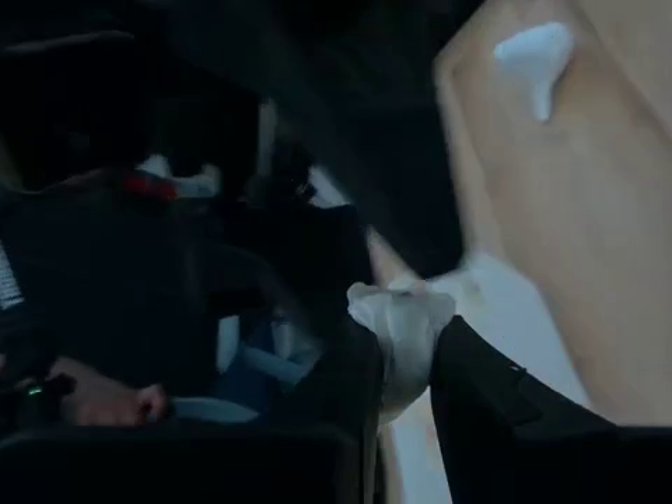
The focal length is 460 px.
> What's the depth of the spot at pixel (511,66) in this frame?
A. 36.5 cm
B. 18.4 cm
A.
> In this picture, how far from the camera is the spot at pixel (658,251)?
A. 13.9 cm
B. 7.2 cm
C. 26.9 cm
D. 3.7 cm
C.
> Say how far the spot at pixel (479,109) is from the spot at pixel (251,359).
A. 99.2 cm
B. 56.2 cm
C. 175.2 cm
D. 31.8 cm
A.
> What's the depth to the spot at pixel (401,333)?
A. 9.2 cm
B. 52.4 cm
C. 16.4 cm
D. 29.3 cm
A.
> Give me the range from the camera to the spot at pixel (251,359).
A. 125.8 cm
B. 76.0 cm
A.
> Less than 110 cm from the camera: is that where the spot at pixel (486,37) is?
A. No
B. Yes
B.
